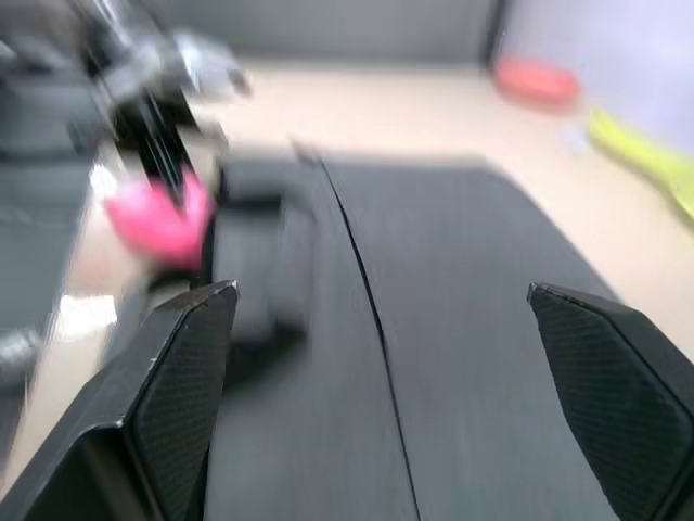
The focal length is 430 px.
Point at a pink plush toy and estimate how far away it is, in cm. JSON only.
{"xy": [138, 228], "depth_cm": 29.7}
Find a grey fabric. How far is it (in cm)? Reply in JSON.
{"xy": [453, 243], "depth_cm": 36.4}
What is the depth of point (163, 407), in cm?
6.3
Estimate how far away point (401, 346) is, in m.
0.270
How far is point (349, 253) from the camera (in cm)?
33.5
